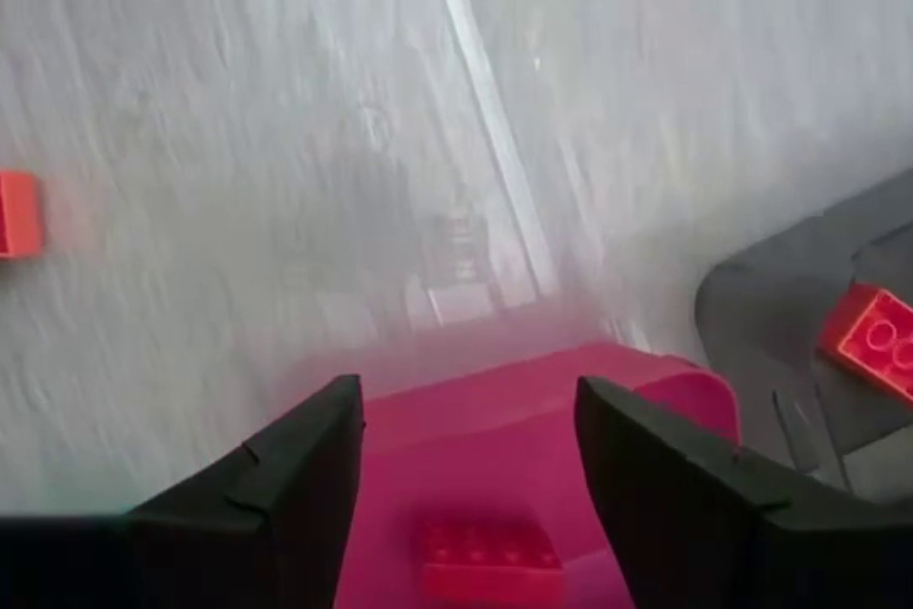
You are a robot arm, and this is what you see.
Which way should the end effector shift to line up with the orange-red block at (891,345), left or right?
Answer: right
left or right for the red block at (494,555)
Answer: right
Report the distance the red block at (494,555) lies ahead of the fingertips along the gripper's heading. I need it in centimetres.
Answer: 9.8
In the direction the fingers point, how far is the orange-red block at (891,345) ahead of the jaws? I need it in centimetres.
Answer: 12.4
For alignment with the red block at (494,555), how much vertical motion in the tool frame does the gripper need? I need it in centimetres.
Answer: down: 14.0
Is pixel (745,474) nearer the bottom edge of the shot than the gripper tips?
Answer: yes
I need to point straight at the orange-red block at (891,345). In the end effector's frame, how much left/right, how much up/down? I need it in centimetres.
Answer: right: 20.1; down: 4.7
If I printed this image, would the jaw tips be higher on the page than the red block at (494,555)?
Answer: yes
